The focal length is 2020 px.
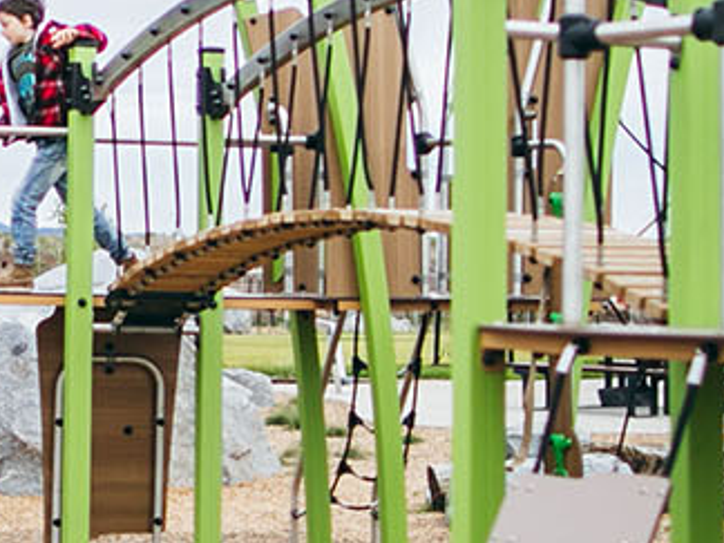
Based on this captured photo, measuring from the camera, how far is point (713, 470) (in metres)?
5.28

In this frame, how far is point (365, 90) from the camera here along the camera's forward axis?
9.58 metres

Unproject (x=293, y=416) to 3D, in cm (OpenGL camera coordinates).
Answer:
(-77, -160, -2245)

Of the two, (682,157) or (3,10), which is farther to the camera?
(3,10)

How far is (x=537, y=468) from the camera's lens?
5331mm

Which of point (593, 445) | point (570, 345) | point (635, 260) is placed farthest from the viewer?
point (593, 445)

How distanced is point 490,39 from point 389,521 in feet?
13.5

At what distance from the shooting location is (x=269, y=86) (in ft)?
32.0

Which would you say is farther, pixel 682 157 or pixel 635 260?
pixel 635 260

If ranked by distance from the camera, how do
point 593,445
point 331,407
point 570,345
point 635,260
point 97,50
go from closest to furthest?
point 570,345, point 635,260, point 97,50, point 593,445, point 331,407

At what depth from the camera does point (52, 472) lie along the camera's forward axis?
9.65m

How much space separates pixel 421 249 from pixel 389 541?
1663 mm

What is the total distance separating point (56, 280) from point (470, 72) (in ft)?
20.7

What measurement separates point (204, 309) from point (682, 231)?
187 inches

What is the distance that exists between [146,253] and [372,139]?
53.1 inches

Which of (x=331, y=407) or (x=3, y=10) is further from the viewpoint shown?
(x=331, y=407)

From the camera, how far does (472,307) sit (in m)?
5.21

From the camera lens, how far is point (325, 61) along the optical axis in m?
8.95

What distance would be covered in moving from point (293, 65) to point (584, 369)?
3.38 meters

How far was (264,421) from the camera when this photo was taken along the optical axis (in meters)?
20.3

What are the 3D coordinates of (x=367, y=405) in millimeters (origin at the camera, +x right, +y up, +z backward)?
(48, -1752, -26819)

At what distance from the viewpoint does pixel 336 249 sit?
376 inches

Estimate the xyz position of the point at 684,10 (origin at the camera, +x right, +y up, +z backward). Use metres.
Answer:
(0.82, 0.67, -5.20)
